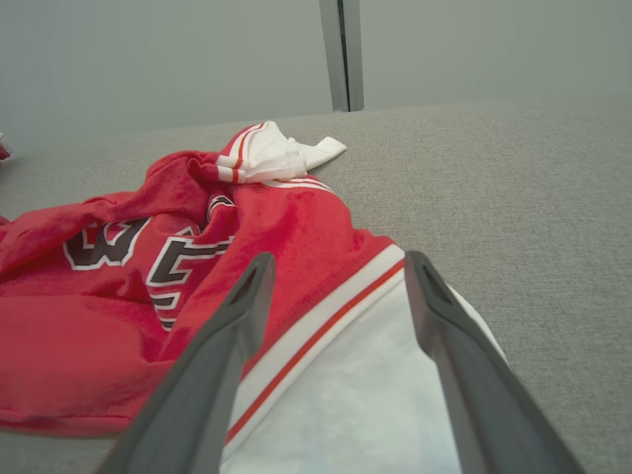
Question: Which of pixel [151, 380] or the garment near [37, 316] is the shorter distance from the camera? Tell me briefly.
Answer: Depth-wise, of pixel [151, 380] and the garment near [37, 316], the nearer is pixel [151, 380].

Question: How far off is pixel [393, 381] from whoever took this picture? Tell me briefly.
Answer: The camera sees pixel [393, 381] at a depth of 14.8 cm.

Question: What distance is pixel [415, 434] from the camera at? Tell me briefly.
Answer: From the viewpoint of this photo, pixel [415, 434] is 13.6 cm away.

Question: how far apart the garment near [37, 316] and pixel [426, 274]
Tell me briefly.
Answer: Measured in 3D, the distance from the garment near [37, 316] to pixel [426, 274] is 19.4 cm.

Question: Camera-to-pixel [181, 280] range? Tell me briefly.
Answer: From the lens, pixel [181, 280] is about 17.0 cm away.

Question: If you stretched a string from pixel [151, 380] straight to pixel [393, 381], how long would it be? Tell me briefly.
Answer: From pixel [151, 380] to pixel [393, 381] it is 10.6 cm.

